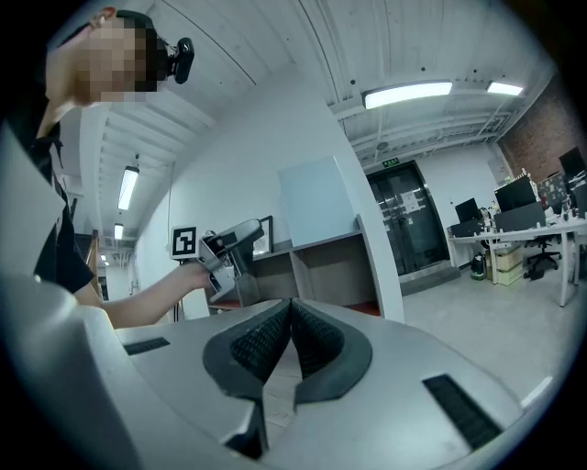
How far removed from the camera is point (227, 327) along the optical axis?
6.3cm

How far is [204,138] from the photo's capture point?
1.177 m

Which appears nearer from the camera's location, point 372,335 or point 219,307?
point 372,335

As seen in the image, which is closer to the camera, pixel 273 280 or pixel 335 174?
pixel 335 174

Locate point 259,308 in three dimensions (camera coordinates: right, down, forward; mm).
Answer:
(-24, 54, 88)

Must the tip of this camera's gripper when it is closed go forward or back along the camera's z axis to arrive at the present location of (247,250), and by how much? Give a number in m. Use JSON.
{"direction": "forward", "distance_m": 0.188}

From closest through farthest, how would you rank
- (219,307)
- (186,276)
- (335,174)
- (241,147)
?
(186,276) → (335,174) → (219,307) → (241,147)

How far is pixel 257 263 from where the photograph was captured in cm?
71.0

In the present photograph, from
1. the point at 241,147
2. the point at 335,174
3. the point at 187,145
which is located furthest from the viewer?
the point at 187,145

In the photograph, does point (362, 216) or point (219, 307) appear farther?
point (219, 307)

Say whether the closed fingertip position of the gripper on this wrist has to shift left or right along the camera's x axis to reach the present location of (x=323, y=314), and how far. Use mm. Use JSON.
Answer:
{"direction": "right", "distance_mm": 26}

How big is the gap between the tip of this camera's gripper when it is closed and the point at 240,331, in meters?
0.050

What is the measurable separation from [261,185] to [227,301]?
2.297ft

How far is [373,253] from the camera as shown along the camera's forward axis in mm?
490

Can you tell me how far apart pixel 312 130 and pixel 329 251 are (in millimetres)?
637

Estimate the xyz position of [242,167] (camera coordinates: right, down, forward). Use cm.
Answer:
(-34.1, -42.9, 83.8)

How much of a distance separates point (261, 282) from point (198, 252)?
522 mm

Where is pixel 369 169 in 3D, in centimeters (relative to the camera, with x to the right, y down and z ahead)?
(167.9, -140.6, 271.6)

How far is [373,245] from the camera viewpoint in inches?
19.45

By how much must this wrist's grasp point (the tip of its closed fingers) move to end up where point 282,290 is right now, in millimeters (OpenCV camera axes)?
(-51, 230, 533)

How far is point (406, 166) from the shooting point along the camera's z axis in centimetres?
259.5

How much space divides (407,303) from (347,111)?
310.4 centimetres

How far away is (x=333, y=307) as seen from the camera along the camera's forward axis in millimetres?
90

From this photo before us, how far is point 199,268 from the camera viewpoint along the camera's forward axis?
240 mm

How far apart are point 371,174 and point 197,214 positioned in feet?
11.648

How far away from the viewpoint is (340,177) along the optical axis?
49.6 centimetres

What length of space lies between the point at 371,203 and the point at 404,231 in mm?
3010
